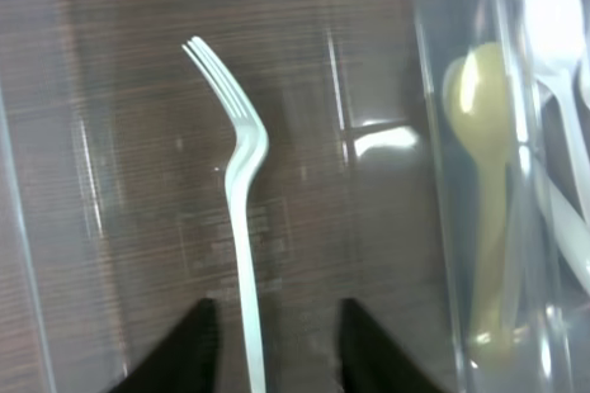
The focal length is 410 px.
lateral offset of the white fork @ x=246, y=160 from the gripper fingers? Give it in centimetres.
left by 1.5 centimetres
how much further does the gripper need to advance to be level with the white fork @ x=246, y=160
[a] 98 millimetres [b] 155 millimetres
a
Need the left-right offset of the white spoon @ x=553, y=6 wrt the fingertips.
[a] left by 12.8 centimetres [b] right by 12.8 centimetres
b
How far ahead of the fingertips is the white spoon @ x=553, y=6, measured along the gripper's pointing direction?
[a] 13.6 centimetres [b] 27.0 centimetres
a
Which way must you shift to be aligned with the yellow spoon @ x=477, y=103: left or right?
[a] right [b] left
a
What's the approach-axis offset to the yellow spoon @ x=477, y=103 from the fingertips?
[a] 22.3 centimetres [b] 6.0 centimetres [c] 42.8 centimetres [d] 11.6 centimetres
d
